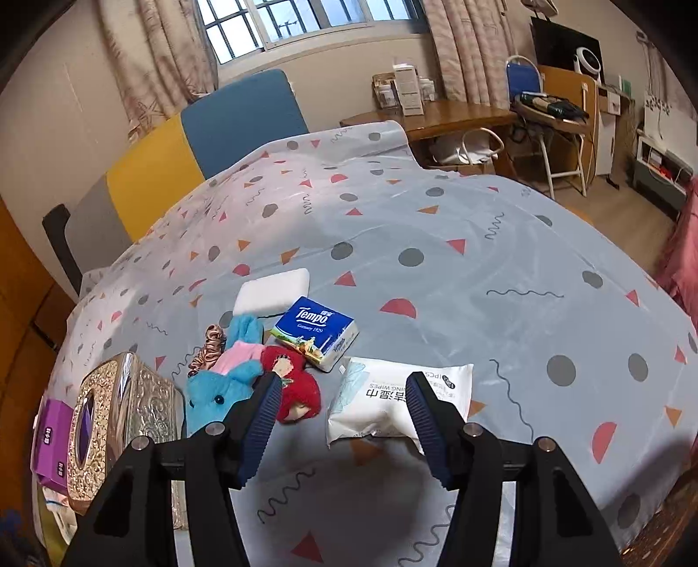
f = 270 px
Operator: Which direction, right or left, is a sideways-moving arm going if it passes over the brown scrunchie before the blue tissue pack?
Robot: Right.
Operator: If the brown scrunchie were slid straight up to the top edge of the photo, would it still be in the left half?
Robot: Yes.
